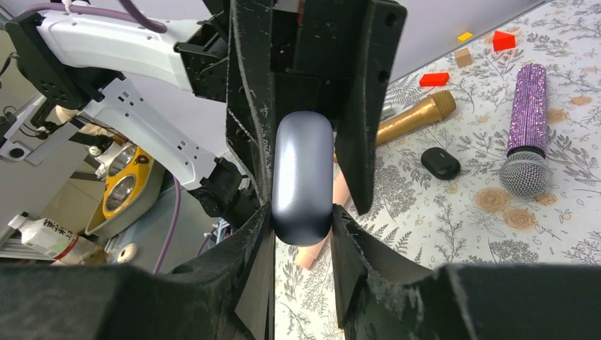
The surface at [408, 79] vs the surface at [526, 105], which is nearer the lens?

The surface at [526, 105]

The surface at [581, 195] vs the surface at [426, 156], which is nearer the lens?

The surface at [581, 195]

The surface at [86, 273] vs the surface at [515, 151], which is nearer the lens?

The surface at [86, 273]

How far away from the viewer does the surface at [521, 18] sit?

603 mm

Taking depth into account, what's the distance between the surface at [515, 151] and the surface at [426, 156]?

117 mm

